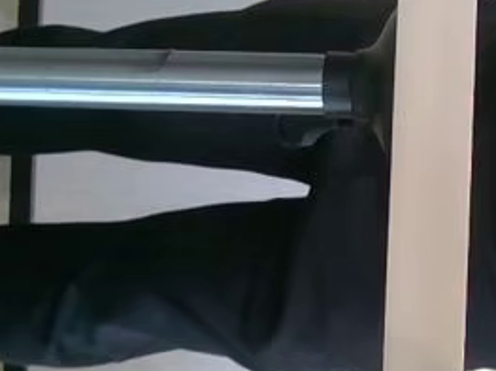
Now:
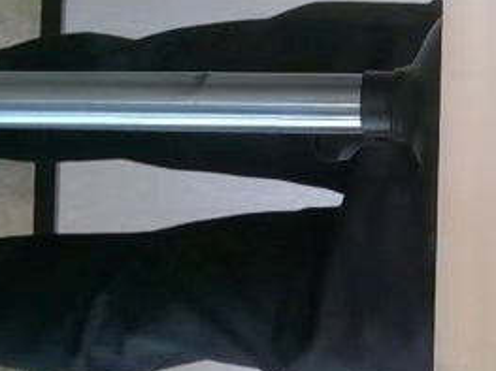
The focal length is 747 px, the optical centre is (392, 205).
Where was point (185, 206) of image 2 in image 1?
[157, 199]
